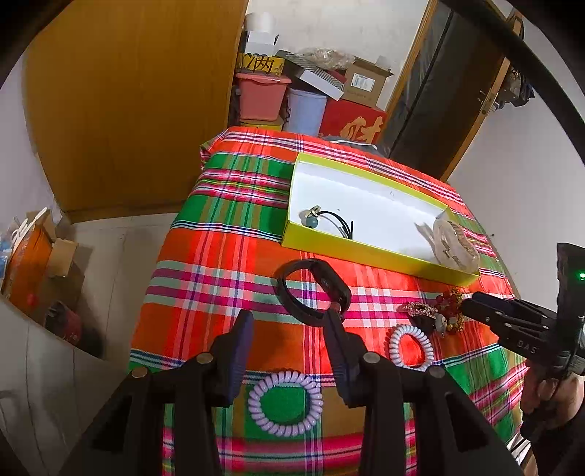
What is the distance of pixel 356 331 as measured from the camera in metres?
0.186

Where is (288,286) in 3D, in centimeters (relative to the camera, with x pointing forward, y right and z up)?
(19.9, -0.1, -2.8)

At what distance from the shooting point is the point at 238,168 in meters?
0.293

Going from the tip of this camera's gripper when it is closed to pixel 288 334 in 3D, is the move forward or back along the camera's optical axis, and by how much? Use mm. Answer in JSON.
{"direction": "forward", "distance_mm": 42}

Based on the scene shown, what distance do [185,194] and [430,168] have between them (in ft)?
6.596

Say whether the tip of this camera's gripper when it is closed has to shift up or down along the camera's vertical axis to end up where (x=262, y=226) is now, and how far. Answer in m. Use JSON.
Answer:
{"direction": "up", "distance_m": 0.066}

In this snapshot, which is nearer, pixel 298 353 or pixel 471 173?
pixel 298 353

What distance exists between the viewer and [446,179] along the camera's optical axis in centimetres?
104.8

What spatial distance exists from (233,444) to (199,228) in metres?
0.197

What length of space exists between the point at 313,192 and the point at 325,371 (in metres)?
0.218

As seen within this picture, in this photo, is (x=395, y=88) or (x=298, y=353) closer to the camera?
(x=298, y=353)

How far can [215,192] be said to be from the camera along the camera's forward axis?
0.252 m

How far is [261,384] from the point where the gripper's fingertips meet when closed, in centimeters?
6.1

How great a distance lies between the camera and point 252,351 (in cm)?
15.9

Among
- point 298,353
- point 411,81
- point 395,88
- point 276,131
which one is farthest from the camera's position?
point 411,81

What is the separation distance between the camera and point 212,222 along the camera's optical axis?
223 millimetres

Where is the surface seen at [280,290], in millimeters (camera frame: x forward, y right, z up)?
(186, -8, -29)

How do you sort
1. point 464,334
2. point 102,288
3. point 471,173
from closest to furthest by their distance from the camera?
point 464,334, point 102,288, point 471,173

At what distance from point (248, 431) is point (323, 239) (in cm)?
17.4

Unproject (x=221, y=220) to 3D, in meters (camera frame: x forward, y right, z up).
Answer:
(0.227, -0.072, 0.036)

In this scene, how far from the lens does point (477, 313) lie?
0.165 meters

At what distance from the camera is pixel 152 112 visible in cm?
48.4

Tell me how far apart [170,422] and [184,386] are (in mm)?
102

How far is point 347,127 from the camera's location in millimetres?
1056

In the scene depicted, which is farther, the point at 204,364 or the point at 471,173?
the point at 471,173

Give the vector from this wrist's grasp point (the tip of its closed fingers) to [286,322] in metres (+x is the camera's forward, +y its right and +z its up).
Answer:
(0.048, -0.003, -0.020)

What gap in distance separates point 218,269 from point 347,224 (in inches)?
6.26
